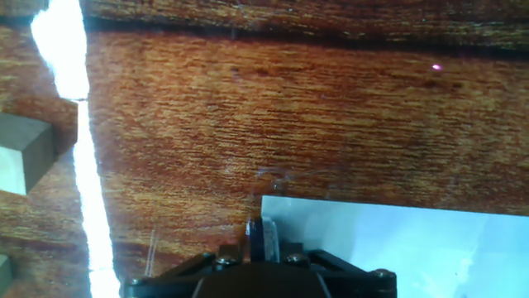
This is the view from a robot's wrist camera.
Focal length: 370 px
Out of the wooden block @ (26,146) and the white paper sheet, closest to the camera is the wooden block.
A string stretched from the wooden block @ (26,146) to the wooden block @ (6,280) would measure 5.7 inches.
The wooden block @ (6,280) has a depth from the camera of 10.9 inches.
